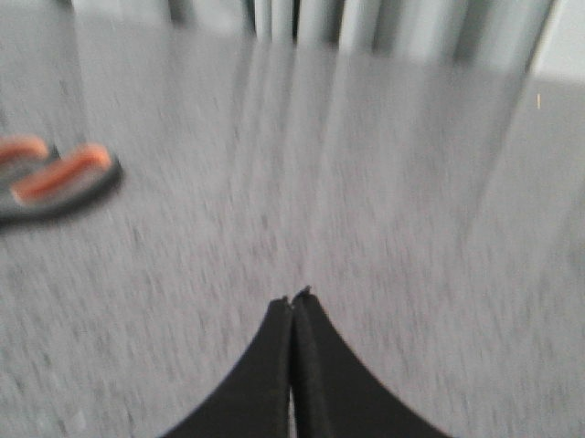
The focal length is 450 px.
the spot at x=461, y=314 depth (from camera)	20.7cm
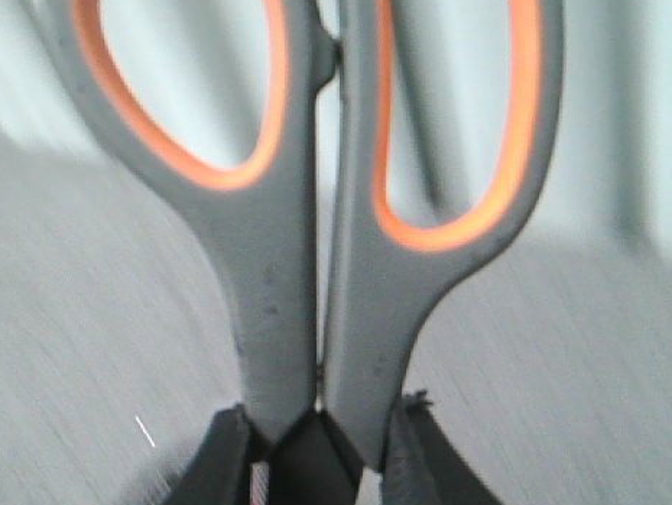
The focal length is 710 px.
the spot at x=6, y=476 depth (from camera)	41.7cm
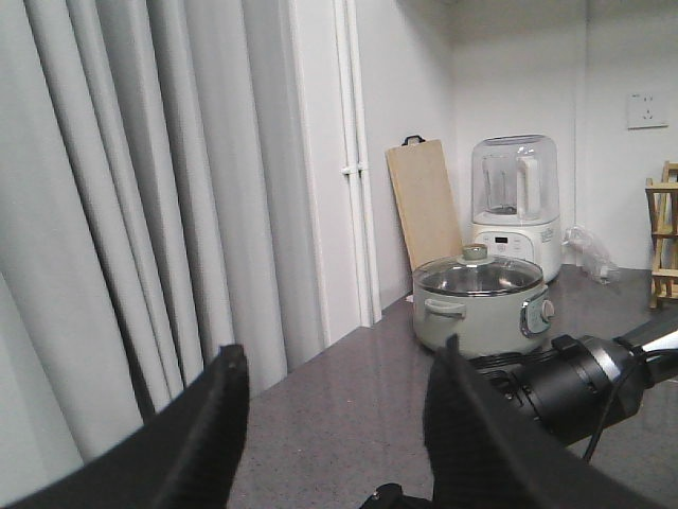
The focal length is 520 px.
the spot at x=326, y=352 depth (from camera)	104.1cm
